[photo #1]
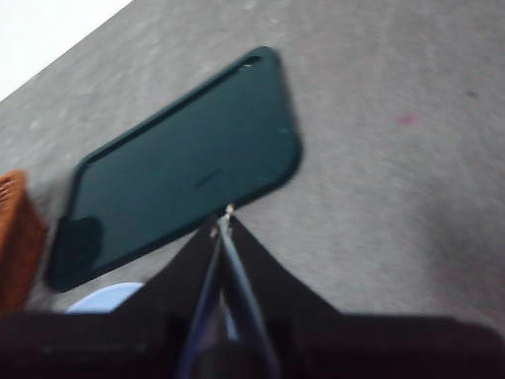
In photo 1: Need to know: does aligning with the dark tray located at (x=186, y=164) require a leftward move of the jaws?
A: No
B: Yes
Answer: B
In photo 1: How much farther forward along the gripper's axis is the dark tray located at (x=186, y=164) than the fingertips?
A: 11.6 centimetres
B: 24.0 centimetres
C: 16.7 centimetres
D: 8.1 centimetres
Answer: B
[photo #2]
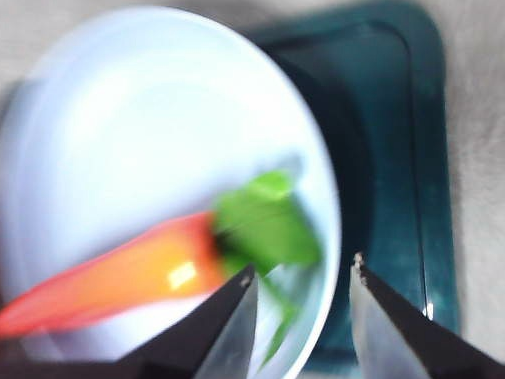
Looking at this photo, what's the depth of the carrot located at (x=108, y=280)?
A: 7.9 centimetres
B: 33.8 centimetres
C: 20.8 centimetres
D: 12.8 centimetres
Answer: C
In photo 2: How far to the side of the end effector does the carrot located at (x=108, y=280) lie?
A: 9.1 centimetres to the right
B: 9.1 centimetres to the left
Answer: B
